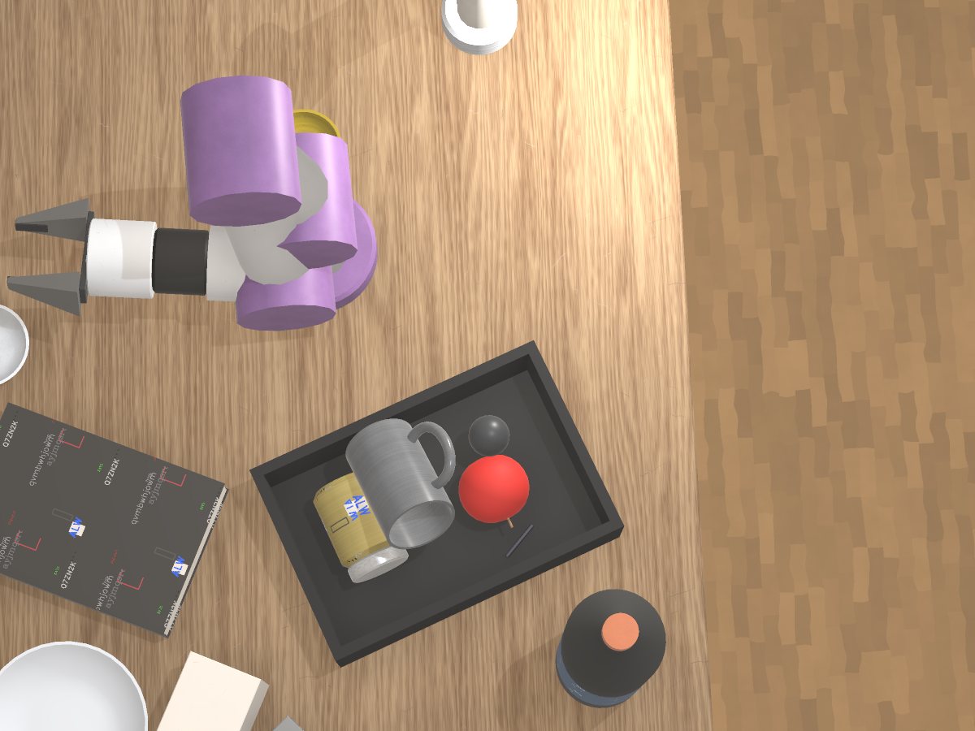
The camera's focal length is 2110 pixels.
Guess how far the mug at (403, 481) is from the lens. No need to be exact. About 1.9 m
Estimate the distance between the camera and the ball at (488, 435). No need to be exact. About 2.0 m
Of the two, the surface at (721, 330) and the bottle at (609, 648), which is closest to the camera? The bottle at (609, 648)
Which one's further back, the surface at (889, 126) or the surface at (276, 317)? The surface at (889, 126)
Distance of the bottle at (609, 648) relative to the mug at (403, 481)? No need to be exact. About 0.3 m
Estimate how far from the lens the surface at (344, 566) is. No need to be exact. About 2.0 m
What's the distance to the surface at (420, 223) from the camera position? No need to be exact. About 2.1 m
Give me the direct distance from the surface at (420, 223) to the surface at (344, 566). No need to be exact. About 0.4 m
